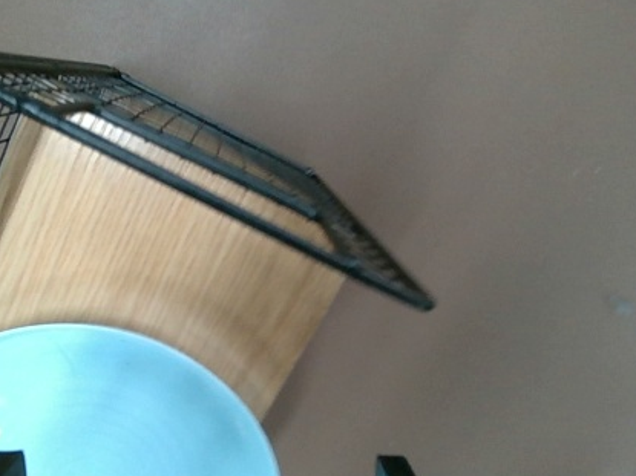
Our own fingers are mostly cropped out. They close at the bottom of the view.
For the plate seen at (x=74, y=467), what's the left/right correction for the gripper? Give it in cm. Write numbers in words.

seven centimetres left

What's the camera depth reading for the plate seen at (x=74, y=467)? Give it in cm. Write numbers in words.

twenty-eight centimetres

